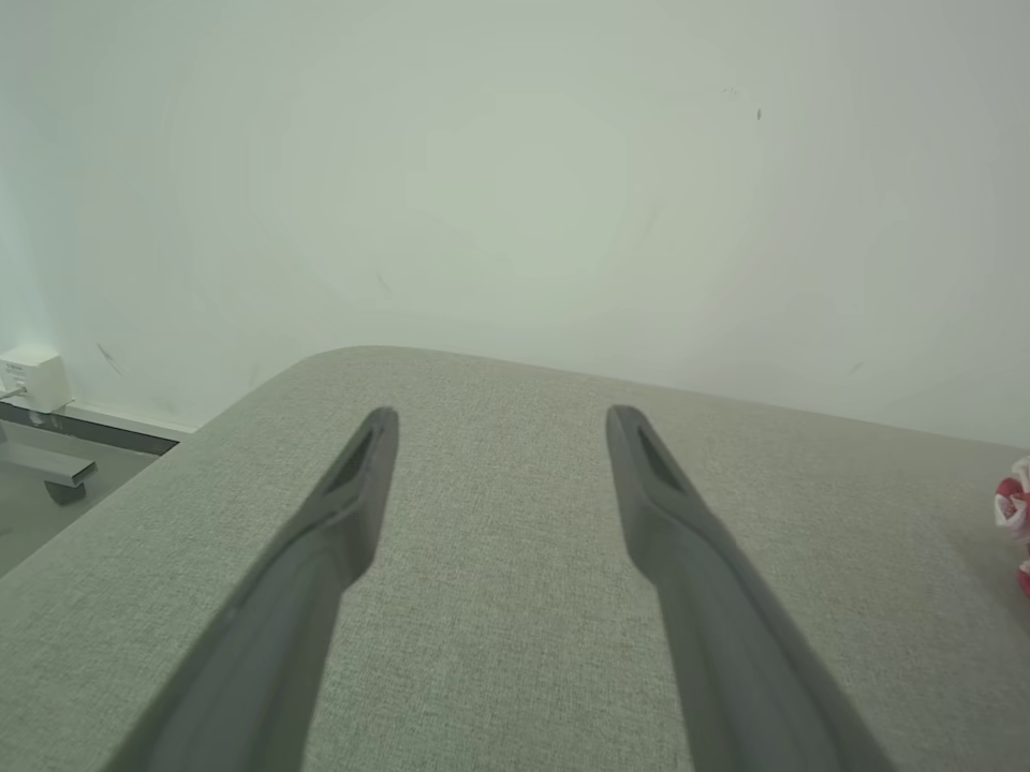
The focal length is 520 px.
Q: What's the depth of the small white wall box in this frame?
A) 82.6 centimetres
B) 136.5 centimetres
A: A
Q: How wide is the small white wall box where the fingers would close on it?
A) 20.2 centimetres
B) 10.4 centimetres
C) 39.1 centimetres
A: B
